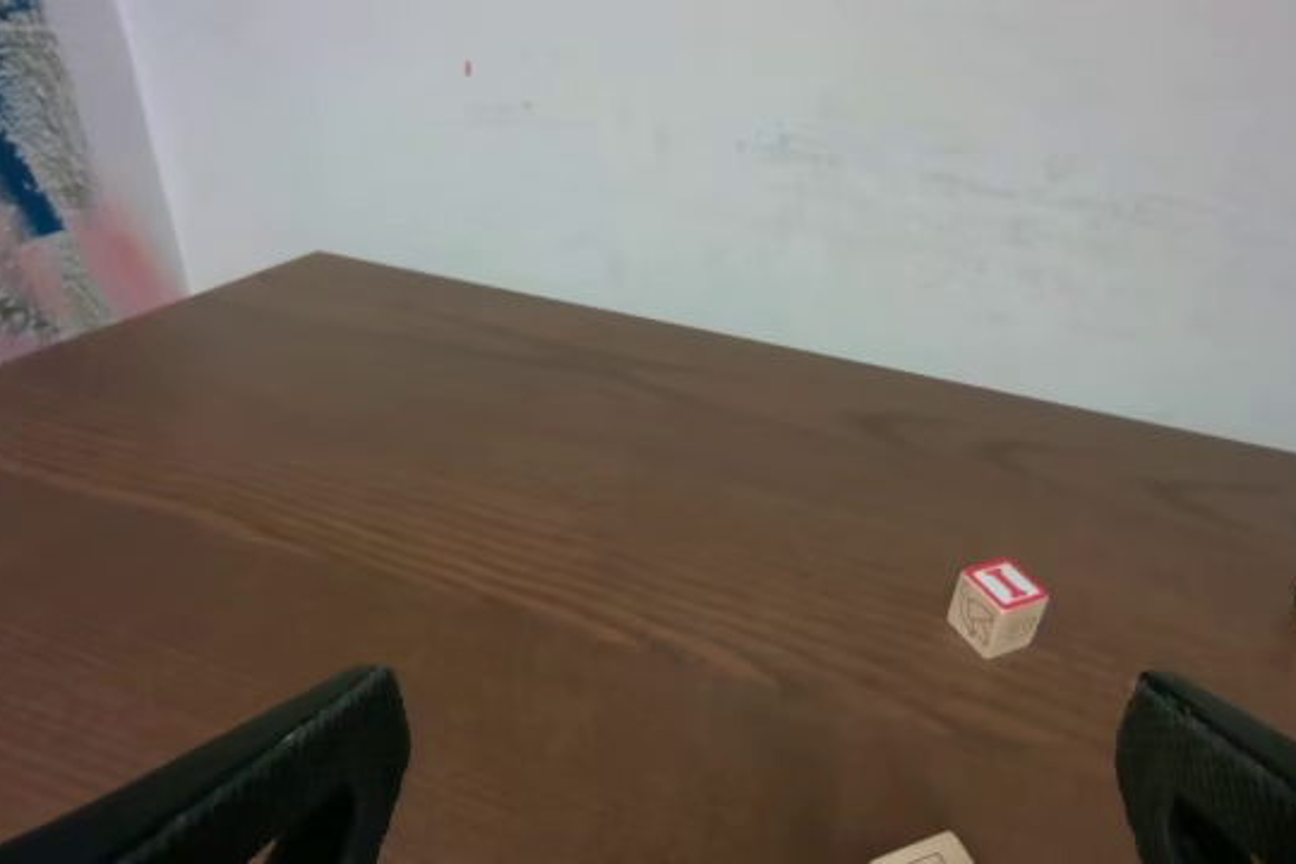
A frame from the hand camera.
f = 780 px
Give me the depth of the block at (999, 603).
Roughly 13.6 inches from the viewpoint.
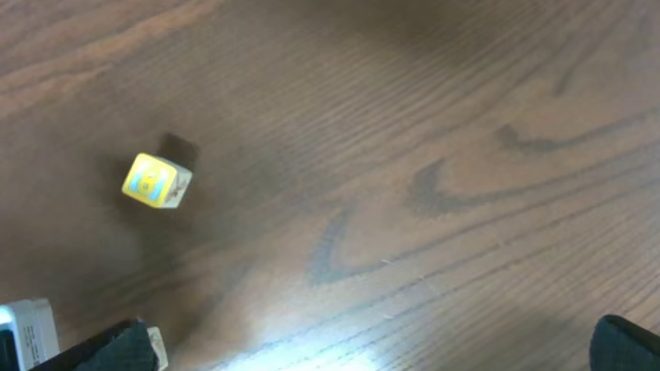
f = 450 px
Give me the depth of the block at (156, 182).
Roughly 12.1 inches from the viewpoint.
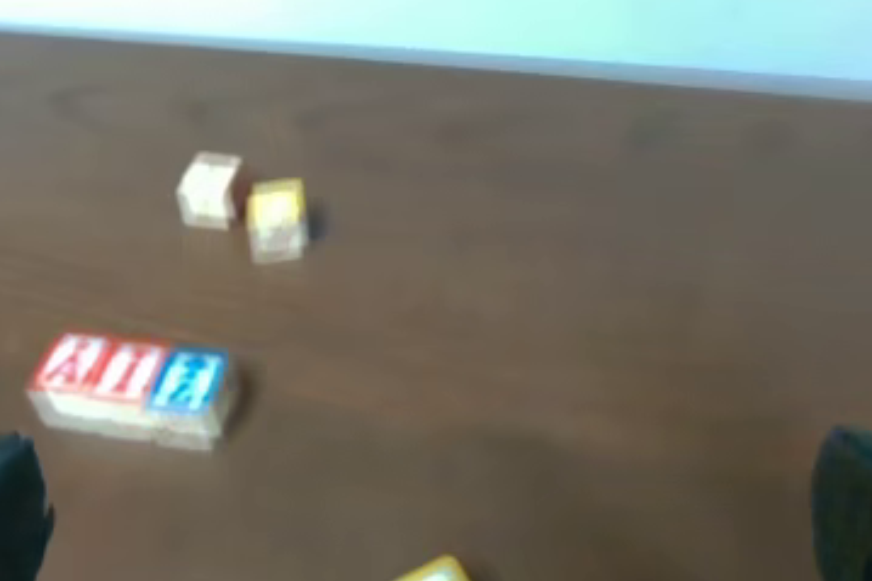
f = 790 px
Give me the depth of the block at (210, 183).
Roughly 19.2 inches from the viewpoint.
